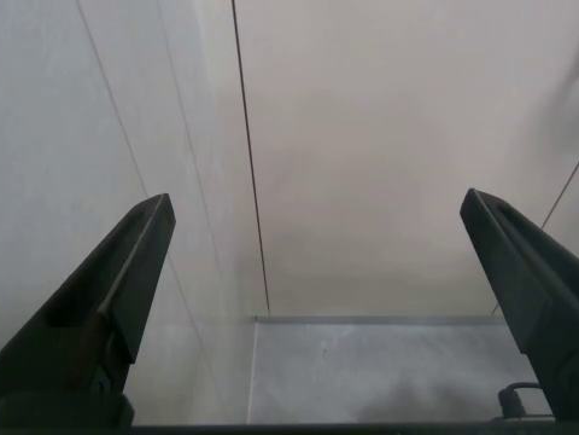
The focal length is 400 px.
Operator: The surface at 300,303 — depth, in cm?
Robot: Close to 67.5 cm.
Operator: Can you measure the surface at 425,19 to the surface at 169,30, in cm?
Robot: That's roughly 22.8 cm.
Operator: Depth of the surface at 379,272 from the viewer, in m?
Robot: The depth is 0.614 m.
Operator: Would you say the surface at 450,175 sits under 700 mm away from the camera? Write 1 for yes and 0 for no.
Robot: 1
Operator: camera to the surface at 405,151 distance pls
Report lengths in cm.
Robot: Roughly 45.8 cm.
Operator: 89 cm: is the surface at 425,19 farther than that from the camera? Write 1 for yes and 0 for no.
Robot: 0
